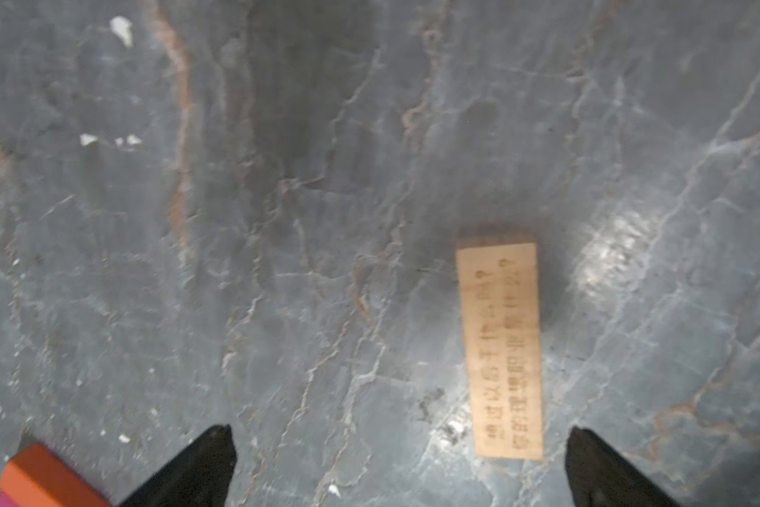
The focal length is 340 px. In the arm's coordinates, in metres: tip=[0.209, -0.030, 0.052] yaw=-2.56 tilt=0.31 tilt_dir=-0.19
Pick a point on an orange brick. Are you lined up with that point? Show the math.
Orange brick: pixel (39, 482)
Spot straight below the gripper: (434, 350)
Gap right in the picture ≈ -0.229 m
Gap up in the picture ≈ -0.103 m
Picture right, in the arm's axes = (cos(yaw), sin(yaw)) = (cos(-2.56), sin(-2.56)) = (-0.836, -0.549)
Picture up, in the arm's axes = (-sin(yaw), cos(yaw)) = (0.549, -0.836)
Move = gap right * picture right + gap up * picture up = -0.229 * (-0.836, -0.549) + (-0.103) * (0.549, -0.836) = (0.135, 0.212) m
New position = tip + move = (0.209, -0.030) + (0.135, 0.212) = (0.344, 0.182) m
Distance to move = sqrt(0.135^2 + 0.212^2) = 0.251 m
Lined up (within 0.02 m)? 0.251 >= 0.02, so no
